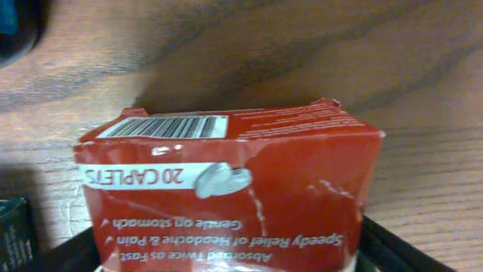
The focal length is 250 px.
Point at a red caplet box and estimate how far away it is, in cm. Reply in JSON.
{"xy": [225, 191], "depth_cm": 5.9}
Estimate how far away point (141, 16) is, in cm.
7.5
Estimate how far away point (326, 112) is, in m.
0.074
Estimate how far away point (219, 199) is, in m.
0.059
